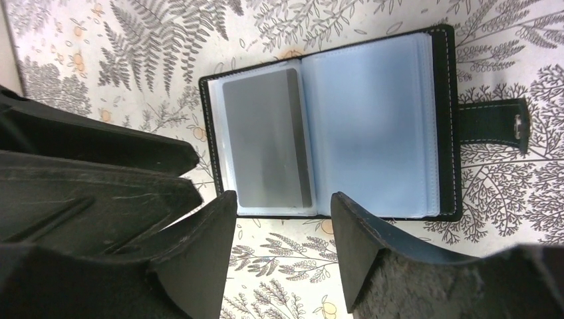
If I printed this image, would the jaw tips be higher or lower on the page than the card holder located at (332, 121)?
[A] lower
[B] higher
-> A
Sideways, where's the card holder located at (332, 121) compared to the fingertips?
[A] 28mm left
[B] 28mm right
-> B
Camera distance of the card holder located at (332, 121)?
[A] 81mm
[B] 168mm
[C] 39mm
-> B
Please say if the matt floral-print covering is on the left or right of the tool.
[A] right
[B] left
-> B
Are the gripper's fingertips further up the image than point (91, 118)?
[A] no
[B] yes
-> A
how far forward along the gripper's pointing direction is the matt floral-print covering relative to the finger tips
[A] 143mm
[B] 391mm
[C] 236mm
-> A
